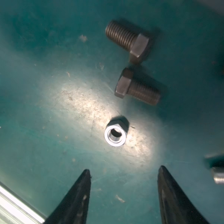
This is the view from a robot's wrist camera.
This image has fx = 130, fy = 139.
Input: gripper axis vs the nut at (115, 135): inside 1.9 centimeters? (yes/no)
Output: Yes
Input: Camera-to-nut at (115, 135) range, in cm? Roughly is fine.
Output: The camera is 14 centimeters from the nut at (115, 135).
